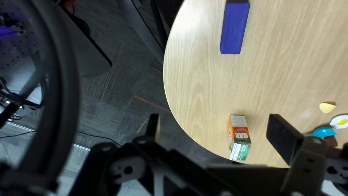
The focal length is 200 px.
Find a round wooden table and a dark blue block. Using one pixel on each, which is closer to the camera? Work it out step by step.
Round wooden table: at (196, 81), depth ≈ 60.7 cm
Dark blue block: at (234, 30), depth ≈ 47.9 cm
Depths: 47.9 < 60.7
Answer: dark blue block
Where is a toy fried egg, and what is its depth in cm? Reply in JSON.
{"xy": [340, 122], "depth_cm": 67.3}
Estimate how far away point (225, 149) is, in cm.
79.6
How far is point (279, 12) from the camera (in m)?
0.471
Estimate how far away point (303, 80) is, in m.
0.586
